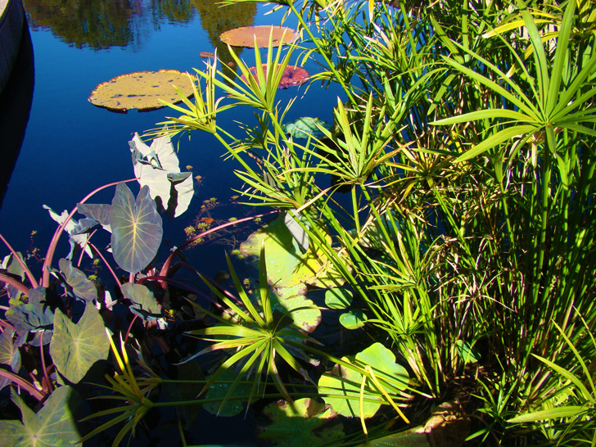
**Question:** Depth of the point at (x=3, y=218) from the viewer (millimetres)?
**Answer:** 1911 mm

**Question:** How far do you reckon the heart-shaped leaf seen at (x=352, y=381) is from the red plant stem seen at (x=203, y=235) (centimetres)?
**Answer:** 60.9 cm

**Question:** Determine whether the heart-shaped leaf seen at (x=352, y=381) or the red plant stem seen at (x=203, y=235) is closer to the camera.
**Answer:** The heart-shaped leaf

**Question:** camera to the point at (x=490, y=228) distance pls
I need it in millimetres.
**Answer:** 1137 mm

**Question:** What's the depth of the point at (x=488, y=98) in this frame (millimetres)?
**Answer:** 1128 mm

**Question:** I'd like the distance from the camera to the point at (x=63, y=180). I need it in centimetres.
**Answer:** 209.0 cm

